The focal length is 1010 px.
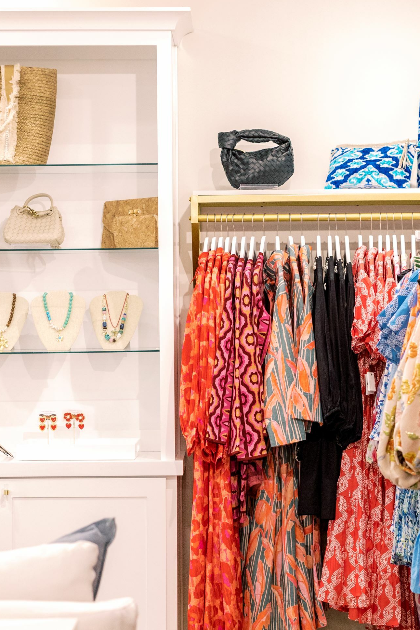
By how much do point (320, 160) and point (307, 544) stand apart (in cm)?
149

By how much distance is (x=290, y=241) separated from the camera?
3.65 m

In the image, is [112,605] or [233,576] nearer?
[112,605]

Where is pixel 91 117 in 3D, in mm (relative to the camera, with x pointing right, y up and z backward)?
(-454, 763, -3949)

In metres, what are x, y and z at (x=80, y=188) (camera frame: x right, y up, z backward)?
(-0.50, 0.49, -3.95)

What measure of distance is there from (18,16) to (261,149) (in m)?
0.99

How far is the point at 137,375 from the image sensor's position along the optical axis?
12.8 feet

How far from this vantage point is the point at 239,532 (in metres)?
3.62

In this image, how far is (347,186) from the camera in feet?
12.2

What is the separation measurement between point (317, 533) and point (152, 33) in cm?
188

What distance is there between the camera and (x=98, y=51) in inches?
152

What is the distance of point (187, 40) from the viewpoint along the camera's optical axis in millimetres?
3971

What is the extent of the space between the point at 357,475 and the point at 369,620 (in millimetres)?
509

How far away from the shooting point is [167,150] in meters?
3.66

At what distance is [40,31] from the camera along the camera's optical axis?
3.66 metres

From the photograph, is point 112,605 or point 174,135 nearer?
point 112,605

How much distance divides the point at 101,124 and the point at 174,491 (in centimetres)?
144

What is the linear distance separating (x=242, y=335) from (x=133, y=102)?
1067 mm

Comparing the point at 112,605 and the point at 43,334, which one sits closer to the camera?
the point at 112,605

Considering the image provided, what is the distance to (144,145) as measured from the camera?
3.93 m

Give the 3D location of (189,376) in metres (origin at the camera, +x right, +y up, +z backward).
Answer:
(-0.07, -0.22, -3.53)
